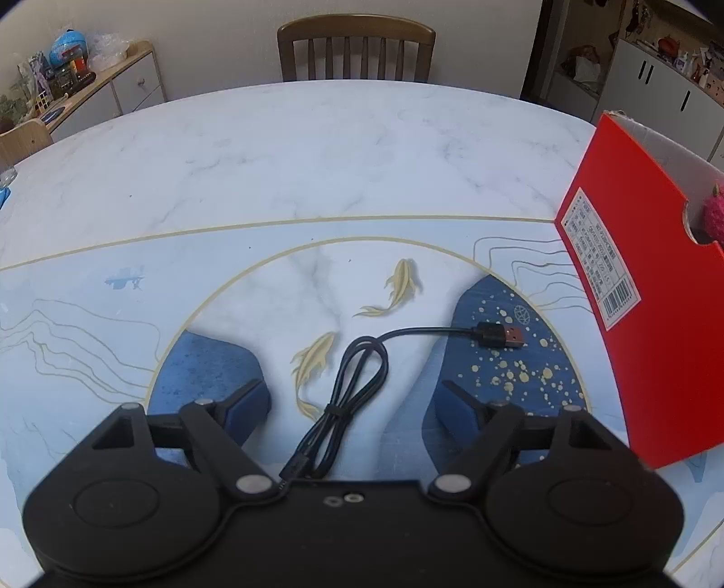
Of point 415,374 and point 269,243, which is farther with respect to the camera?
point 269,243

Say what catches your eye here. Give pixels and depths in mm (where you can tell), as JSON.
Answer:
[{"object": "patterned table", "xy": [317, 158], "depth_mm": 270}, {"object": "wooden chair", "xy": [356, 28], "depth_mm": 710}, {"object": "red cardboard box", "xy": [643, 317], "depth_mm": 141}, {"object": "black USB cable", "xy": [362, 362]}]

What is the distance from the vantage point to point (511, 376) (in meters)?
0.167

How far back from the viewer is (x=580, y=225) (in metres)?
0.201

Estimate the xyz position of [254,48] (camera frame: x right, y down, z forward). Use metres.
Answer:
(-0.316, -0.806, 0.780)

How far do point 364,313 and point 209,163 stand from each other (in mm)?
214

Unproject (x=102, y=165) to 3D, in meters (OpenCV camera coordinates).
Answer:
(-0.303, -0.169, 0.289)

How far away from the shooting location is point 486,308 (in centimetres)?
19.0

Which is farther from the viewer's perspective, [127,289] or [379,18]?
[379,18]

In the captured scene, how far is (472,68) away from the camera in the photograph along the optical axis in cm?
89.9

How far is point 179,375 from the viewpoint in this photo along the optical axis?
0.163m

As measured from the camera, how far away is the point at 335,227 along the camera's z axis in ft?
0.733

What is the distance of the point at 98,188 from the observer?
262mm

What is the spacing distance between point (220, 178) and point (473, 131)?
0.262 metres

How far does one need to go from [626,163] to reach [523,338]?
0.130 metres

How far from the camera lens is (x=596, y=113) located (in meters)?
1.663

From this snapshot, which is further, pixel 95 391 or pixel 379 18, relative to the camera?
pixel 379 18

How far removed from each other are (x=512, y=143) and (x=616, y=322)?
235mm
